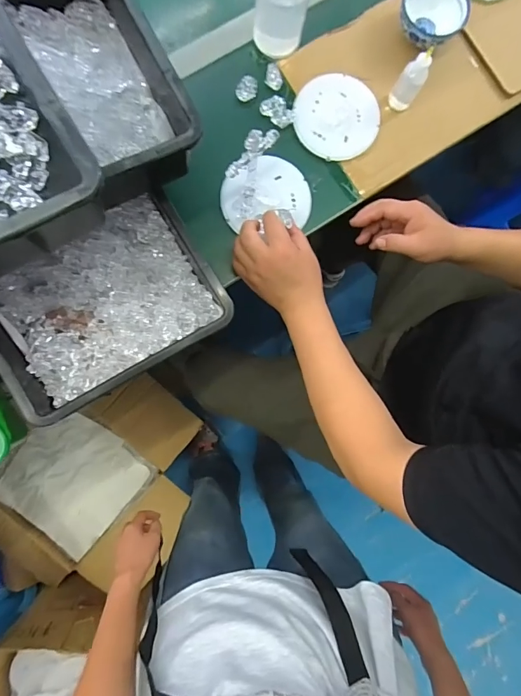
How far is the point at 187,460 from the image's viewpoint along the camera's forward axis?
1273mm

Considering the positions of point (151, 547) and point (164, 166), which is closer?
point (164, 166)

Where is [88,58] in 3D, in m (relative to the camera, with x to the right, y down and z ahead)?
(-0.198, -0.333, 0.463)

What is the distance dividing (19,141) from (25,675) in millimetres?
1254

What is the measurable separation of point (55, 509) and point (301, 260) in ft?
3.016

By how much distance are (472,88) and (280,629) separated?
820 millimetres

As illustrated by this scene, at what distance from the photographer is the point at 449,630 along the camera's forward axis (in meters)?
1.417

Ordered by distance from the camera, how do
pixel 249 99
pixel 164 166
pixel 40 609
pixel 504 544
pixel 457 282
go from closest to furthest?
pixel 504 544, pixel 164 166, pixel 249 99, pixel 457 282, pixel 40 609

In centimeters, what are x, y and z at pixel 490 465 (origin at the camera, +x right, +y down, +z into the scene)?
(22.4, 11.5, 39.3)

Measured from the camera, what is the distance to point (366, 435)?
0.493 m

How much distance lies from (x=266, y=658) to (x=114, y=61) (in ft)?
2.207

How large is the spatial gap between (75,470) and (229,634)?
76.8cm

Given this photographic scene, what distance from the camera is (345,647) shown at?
41.0 centimetres

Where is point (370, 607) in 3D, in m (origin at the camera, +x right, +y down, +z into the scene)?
(0.127, 0.297, 0.462)

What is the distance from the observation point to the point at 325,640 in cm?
41.2

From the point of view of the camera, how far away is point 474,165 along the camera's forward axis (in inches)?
50.51

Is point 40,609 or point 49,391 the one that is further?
point 40,609

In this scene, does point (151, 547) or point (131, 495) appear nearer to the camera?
point (151, 547)

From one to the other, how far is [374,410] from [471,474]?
140mm

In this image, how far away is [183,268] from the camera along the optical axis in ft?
1.775

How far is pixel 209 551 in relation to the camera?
0.604 metres

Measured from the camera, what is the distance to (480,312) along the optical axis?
577 mm

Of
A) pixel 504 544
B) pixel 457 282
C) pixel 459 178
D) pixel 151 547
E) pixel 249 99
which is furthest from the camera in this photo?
pixel 459 178
